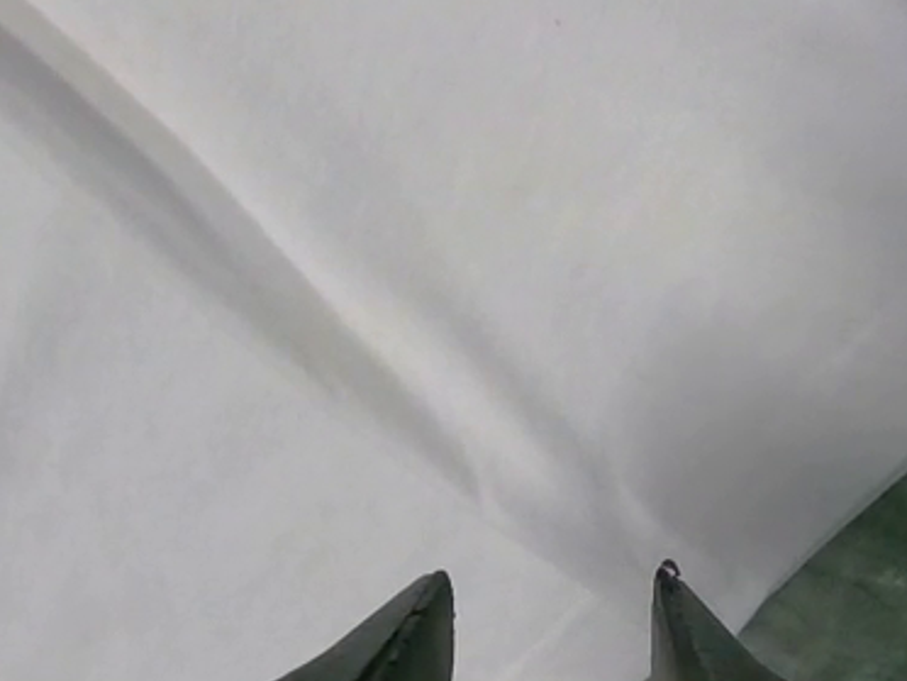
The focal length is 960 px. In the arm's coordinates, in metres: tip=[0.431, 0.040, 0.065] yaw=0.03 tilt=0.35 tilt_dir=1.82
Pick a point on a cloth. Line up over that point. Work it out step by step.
Cloth: pixel (266, 262)
Spot straight below the gripper: (578, 443)
Error right in the picture ~ -0.058 m
Error up in the picture ~ 0.036 m
Picture right, in the arm's axes = (cos(yaw), sin(yaw)) = (cos(0.03), sin(0.03)) = (1.000, 0.030)
Picture up, in the arm's axes = (-sin(yaw), cos(yaw)) = (-0.030, 1.000)
Move = error right * picture right + error up * picture up = -0.058 * (1.000, 0.030) + 0.036 * (-0.030, 1.000) = (-0.059, 0.034) m
New position = tip + move = (0.431, 0.040) + (-0.059, 0.034) = (0.372, 0.074) m
Distance to move = sqrt((-0.059)**2 + 0.034**2) = 0.068 m
Already lined up (within 0.02 m)? 0.068 >= 0.02, so no
